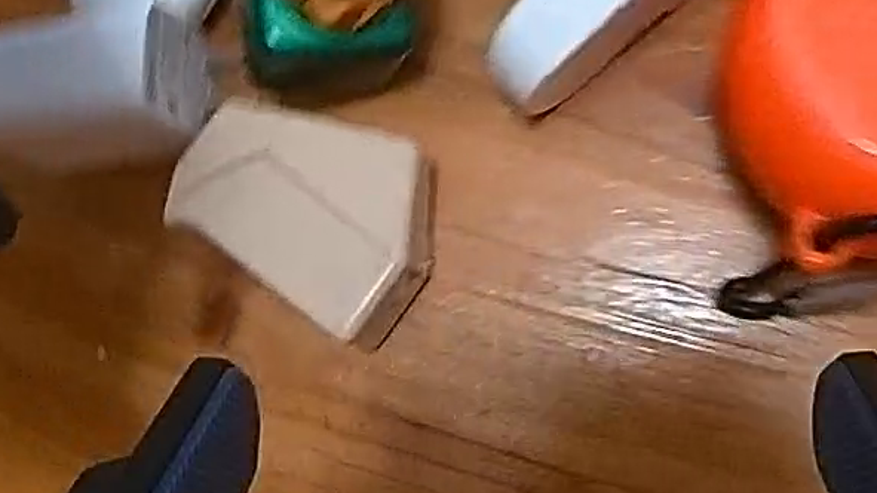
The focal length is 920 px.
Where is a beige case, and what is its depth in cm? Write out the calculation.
Position in the image: (315, 207)
Edge pixels: (261, 282), (365, 128)
Span in the image = √((365 − 261)² + (282 − 128)²) = 186 px
True span ≈ 4.0 cm
Distance = focal length × true span / span in the image = 920 × 4.0 / 186 = 19.8 cm
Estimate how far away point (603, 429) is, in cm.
19.5
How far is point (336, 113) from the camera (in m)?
0.223
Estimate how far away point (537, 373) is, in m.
0.200
